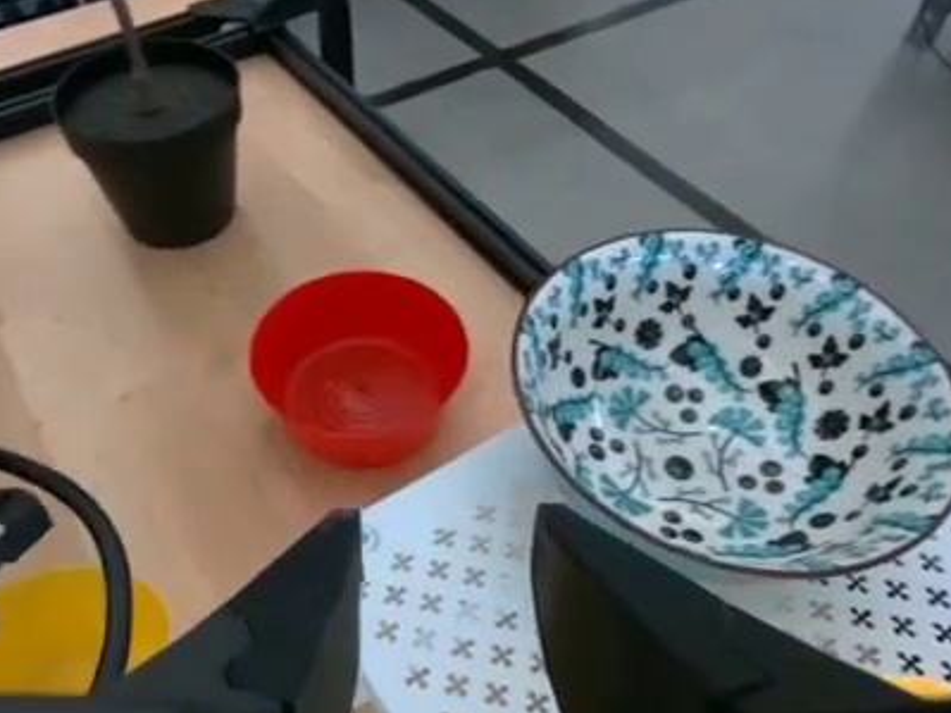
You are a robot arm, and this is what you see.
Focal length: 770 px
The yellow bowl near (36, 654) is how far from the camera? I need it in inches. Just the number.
14.0
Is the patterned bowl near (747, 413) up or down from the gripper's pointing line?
down
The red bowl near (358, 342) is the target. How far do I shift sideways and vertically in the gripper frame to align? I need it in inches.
left: 0.6, down: 2.9
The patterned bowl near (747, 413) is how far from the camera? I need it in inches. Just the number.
9.9
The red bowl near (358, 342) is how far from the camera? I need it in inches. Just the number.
18.5
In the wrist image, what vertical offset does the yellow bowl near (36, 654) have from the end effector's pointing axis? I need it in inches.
down: 7.0
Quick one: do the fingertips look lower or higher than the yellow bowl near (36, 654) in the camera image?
higher
